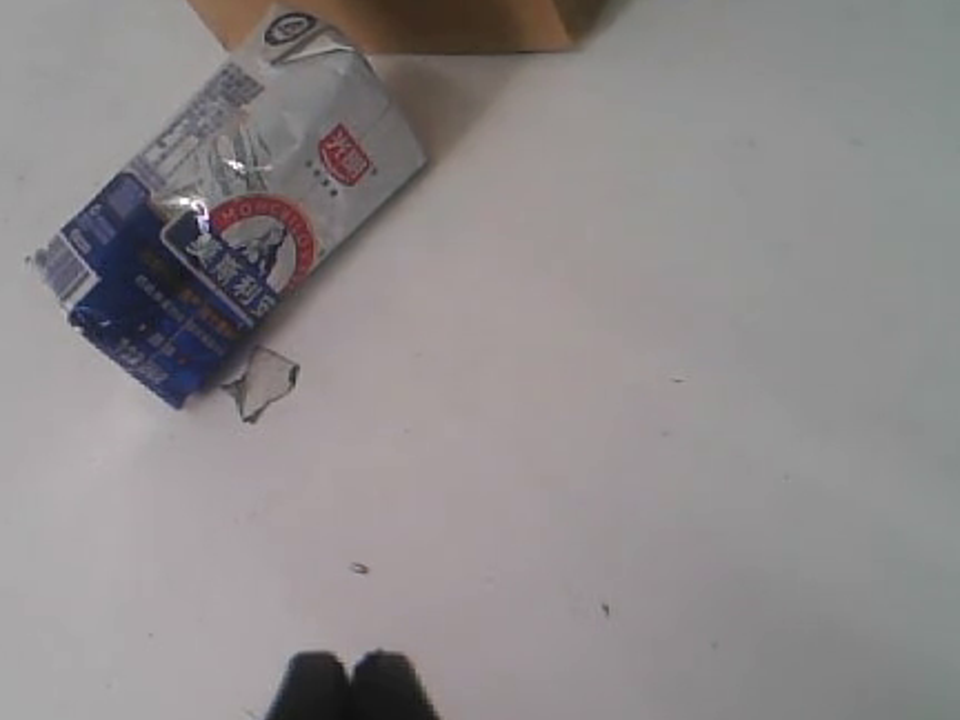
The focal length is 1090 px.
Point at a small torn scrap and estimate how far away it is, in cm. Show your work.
Position in the image: (272, 378)
Endpoints: (237, 405), (284, 358)
Apparent size = sqrt((284 - 237)**2 + (405 - 358)**2) = 66 px
True size ~ 1.8 cm
Depth = focal length * true size / apparent size = 1090 * 1.8 / 66 = 29.7 cm
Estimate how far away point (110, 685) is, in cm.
26.4
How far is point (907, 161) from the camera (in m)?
0.222
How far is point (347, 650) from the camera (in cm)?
23.4
